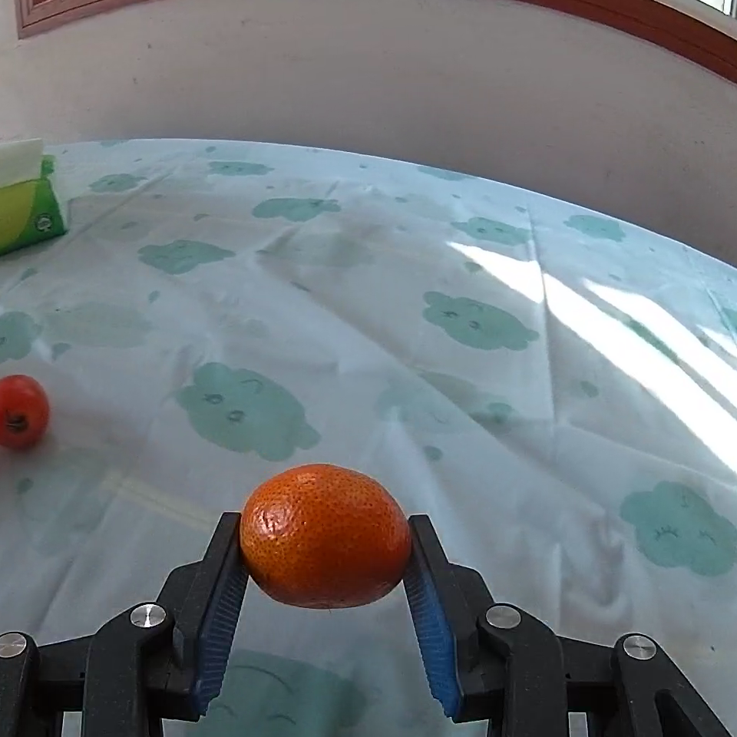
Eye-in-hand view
From the camera, how far is the tomato at column 15, row 404 in millimeters? Roughly is fine. Say it as you would aloud.
=> one hundred sixty-four millimetres
Test: the orange at column 322, row 533 width greater than 20 millimetres?
=> yes
How far into the scene is the orange at column 322, row 533, counting from the camera in millimeters? Roughly is fine. Say it as you would aloud.
=> ninety-five millimetres
